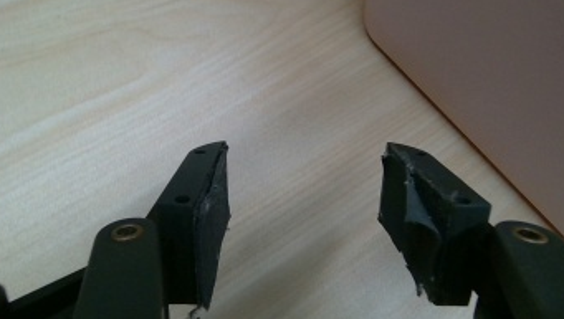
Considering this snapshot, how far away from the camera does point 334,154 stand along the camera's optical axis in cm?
14.1

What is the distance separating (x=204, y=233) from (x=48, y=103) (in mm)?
98

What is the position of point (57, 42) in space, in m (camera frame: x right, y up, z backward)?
(-0.092, 0.048, -0.143)

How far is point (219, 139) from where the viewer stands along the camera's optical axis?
0.137 meters

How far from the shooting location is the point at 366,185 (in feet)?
0.452

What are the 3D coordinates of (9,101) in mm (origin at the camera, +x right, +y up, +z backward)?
(-102, 22, -131)

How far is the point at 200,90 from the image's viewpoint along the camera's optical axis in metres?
0.144

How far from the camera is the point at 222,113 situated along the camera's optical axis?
14.1 centimetres

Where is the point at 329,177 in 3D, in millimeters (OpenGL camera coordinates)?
(18, -7, -137)

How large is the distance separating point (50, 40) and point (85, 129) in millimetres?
45

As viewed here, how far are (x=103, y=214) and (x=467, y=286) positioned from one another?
0.359 feet

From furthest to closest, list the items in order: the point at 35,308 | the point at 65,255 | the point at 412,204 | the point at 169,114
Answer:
the point at 169,114
the point at 65,255
the point at 412,204
the point at 35,308

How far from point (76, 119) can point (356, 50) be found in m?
0.120

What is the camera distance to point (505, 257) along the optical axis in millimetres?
65

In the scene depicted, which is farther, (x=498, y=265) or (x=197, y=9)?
(x=197, y=9)

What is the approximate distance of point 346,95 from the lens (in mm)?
153

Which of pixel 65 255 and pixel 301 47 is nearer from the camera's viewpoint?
pixel 65 255

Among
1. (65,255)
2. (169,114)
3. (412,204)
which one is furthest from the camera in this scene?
(169,114)

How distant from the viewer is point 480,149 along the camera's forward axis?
14.9cm

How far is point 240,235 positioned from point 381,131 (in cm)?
7.1

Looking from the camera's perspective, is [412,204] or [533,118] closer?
[412,204]

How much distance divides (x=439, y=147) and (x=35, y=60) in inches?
6.54

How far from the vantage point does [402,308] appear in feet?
0.402
